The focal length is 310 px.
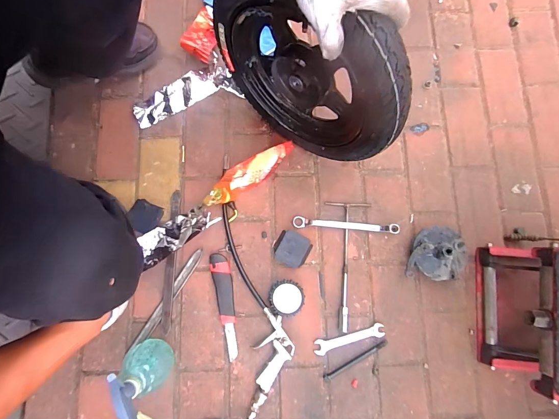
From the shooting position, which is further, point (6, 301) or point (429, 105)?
point (429, 105)

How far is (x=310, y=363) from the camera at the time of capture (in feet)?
2.063

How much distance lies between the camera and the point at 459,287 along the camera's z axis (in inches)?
26.31

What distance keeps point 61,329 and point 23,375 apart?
0.061m

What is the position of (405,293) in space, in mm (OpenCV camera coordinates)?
(258, 175, 661)

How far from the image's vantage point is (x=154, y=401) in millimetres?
583

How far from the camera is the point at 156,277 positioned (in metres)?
0.637

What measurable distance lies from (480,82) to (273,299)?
0.698m

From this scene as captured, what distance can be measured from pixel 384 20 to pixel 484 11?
25.61 inches

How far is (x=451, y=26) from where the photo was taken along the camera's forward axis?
2.642 ft

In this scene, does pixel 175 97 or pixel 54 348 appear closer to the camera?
pixel 54 348

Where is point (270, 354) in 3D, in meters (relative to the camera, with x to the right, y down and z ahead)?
(-0.020, 0.288, 0.614)

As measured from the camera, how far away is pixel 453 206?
0.711 metres

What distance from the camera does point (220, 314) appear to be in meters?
0.622

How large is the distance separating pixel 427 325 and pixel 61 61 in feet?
2.880

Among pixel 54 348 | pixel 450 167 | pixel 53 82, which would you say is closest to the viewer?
pixel 54 348

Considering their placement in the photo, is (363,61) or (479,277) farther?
(479,277)

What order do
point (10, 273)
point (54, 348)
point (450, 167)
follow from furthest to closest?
point (450, 167) > point (54, 348) > point (10, 273)

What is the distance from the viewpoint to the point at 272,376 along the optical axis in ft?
1.965

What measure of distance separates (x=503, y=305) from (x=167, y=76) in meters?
0.890

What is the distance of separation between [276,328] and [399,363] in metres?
0.258

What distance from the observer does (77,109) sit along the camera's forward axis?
0.707 m

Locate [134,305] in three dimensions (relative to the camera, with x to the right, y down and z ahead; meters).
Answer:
(-0.303, 0.199, 0.632)
